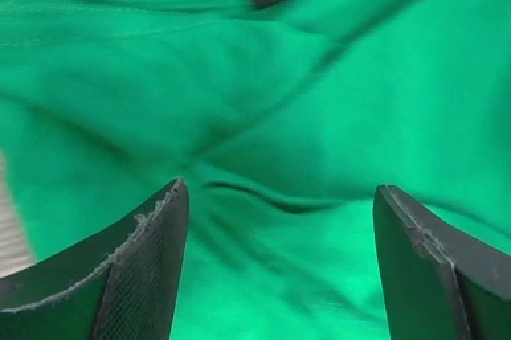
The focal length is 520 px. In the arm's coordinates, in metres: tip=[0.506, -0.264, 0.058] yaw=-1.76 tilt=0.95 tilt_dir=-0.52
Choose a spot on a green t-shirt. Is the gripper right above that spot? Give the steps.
Green t-shirt: pixel (420, 65)
Going straight down, the gripper lands at: (248, 184)
Offset right in the image ≈ 0.070 m
Offset up in the image ≈ 0.044 m
Image right, in the arm's axes = (cos(yaw), sin(yaw)) = (cos(-1.76), sin(-1.76)) = (-0.188, -0.982)
Image up, in the arm's axes = (-sin(yaw), cos(yaw)) = (0.982, -0.188)
Move = offset right × image right + offset up × image up = 0.070 × (-0.188, -0.982) + 0.044 × (0.982, -0.188) = (0.030, -0.077) m
Target = tip + move = (0.506, -0.264) + (0.030, -0.077) = (0.536, -0.341) m
Length of the move = √(0.030² + (-0.077)²) = 0.083 m
Lined up (within 0.02 m)? 0.083 ≥ 0.02, so no
